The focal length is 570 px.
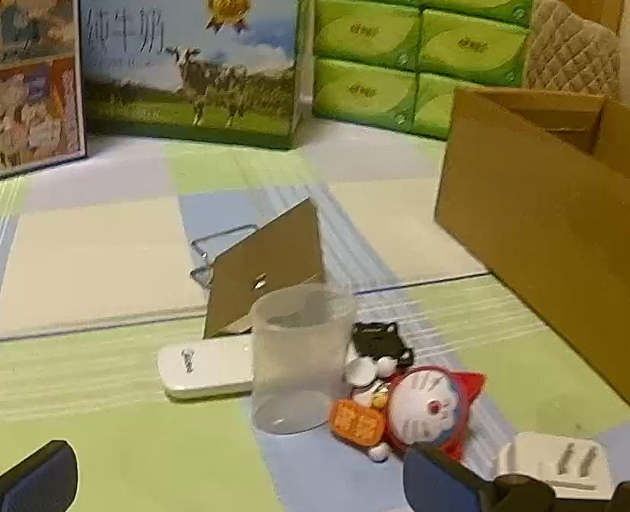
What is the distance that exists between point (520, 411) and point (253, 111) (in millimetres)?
415

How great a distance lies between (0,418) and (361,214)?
0.34 meters

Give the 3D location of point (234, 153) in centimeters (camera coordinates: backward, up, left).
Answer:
(-59.9, 11.1, 8.4)

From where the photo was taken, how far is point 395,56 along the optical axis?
0.66 meters

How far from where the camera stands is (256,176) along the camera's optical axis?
1.820 ft

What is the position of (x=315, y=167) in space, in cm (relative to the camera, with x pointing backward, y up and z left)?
(-58.5, 9.2, -0.1)

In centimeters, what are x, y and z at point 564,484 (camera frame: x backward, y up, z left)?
(-23.4, -10.3, -12.1)

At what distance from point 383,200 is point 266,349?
12.13 inches

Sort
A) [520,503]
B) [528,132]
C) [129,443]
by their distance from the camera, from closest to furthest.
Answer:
[520,503]
[129,443]
[528,132]

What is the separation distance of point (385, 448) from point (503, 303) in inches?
7.32

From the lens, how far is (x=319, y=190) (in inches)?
21.26

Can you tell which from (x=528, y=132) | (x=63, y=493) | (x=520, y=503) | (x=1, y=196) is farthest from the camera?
(x=1, y=196)

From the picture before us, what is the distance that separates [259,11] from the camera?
1.755ft

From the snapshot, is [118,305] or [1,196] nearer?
[118,305]

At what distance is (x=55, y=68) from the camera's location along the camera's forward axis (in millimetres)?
489

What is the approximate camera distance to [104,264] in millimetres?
402

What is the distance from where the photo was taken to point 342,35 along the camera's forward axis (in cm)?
65.9

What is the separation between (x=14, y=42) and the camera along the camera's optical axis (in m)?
0.45

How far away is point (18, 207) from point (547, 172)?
438mm

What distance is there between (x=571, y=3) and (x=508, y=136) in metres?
0.69

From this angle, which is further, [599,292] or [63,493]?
[599,292]

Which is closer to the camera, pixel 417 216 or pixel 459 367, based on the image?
pixel 459 367

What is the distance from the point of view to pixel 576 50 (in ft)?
2.84
